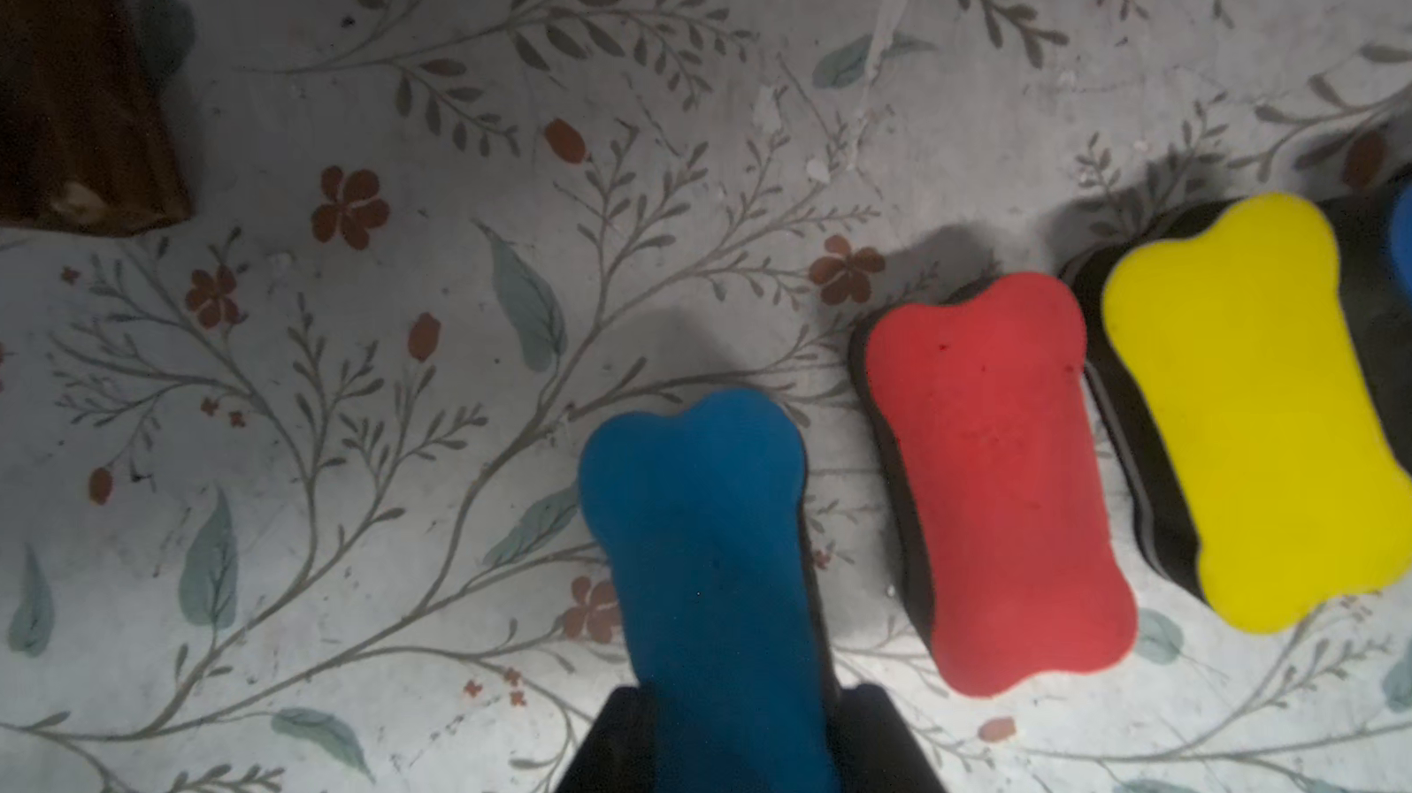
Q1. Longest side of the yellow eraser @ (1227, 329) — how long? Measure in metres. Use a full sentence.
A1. The true length of the yellow eraser @ (1227, 329), not its pixel size, is 0.064 metres.

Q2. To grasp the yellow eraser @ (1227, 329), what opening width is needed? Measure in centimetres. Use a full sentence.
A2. The width across the yellow eraser @ (1227, 329) works out to 3.3 centimetres.

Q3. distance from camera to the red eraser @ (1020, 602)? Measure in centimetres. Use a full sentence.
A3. The red eraser @ (1020, 602) has a depth from the camera of 10.4 centimetres.

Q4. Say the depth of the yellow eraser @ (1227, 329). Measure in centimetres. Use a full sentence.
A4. The yellow eraser @ (1227, 329) has a depth from the camera of 9.8 centimetres.

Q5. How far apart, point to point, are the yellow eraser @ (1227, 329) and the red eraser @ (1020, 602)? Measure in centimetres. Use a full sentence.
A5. distance from the yellow eraser @ (1227, 329) to the red eraser @ (1020, 602) is roughly 5.5 centimetres

